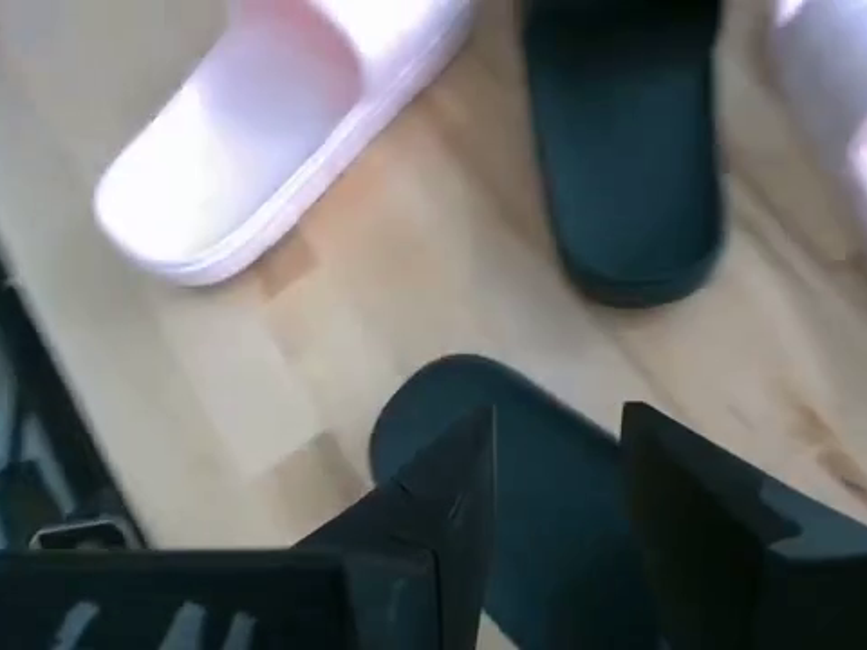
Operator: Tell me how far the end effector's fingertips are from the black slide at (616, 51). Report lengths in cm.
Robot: about 22.0 centimetres
